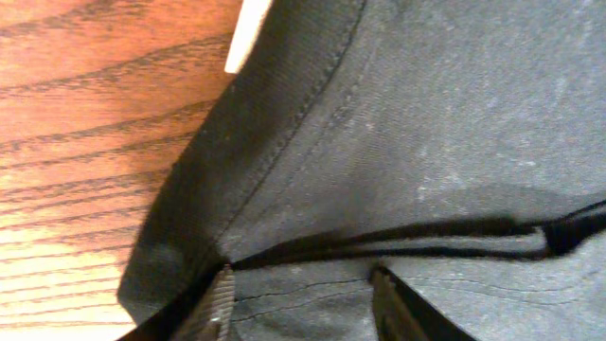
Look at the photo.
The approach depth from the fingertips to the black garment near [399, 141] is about 1 cm.
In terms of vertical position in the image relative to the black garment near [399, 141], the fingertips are further down.
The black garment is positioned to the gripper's right.
